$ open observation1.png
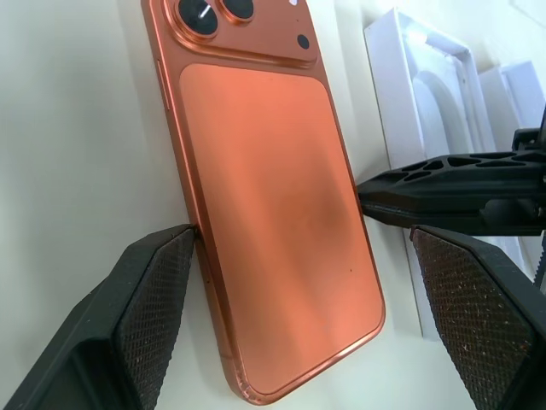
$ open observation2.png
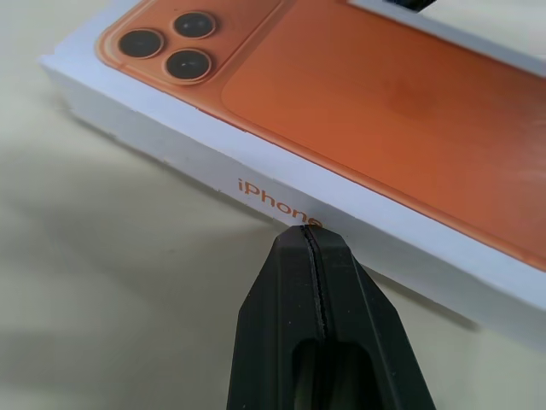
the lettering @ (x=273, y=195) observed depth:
0.093 m
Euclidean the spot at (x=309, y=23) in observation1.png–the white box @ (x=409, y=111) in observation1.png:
0.069 m
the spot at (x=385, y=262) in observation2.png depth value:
0.093 m
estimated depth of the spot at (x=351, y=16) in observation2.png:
0.115 m
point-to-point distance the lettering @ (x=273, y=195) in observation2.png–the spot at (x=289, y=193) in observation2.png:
0.006 m
